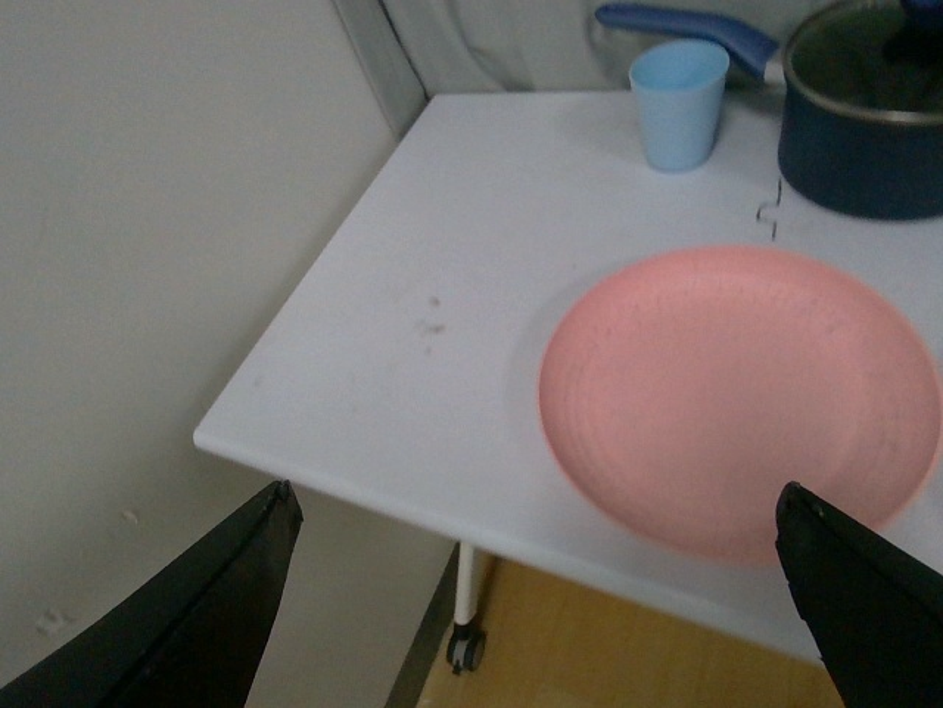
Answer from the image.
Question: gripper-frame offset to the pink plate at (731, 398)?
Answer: right 16.0 centimeters, then down 14.1 centimeters, then forward 23.9 centimeters

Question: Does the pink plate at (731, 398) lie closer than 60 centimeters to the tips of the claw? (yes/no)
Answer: yes

